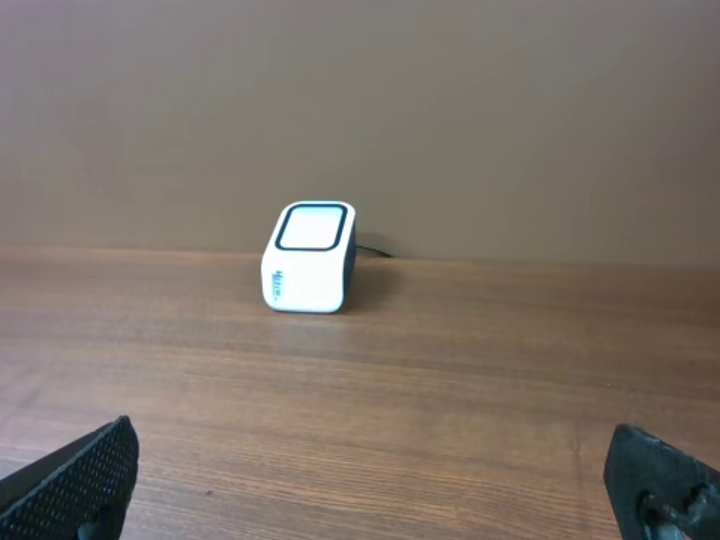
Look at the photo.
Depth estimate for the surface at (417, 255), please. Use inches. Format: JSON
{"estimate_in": 25.3}
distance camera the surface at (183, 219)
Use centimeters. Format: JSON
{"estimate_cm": 69.7}
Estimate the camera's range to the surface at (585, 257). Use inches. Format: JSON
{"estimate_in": 23.4}
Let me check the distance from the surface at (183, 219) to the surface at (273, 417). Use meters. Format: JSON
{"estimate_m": 0.412}
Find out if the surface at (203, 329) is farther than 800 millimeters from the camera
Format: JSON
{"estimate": false}
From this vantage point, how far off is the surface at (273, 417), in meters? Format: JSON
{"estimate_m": 0.379}
